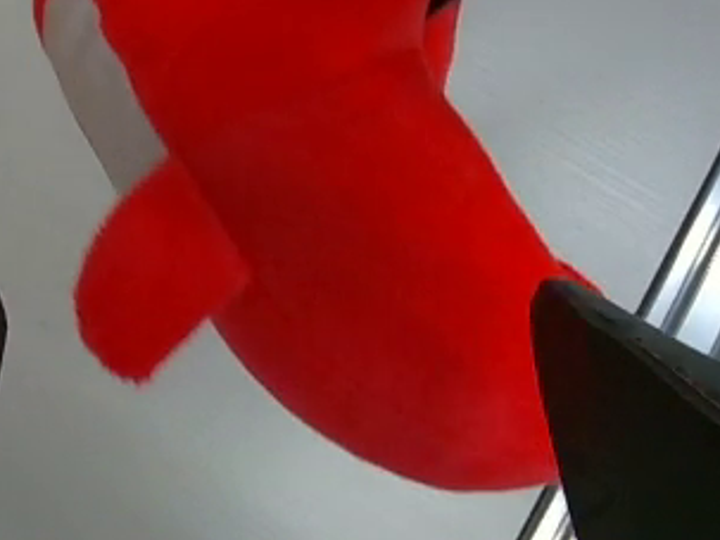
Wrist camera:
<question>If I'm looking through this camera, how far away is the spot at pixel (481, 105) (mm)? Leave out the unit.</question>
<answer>533</answer>
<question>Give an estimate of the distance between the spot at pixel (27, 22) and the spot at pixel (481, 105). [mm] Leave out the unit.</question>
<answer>264</answer>
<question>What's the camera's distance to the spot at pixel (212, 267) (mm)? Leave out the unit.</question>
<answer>173</answer>
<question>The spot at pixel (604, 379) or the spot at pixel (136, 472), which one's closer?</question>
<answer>spot at pixel (604, 379)</answer>
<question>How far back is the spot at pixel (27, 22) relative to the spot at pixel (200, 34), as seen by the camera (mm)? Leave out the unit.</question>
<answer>329</answer>
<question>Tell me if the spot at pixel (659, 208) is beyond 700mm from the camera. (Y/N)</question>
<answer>N.</answer>
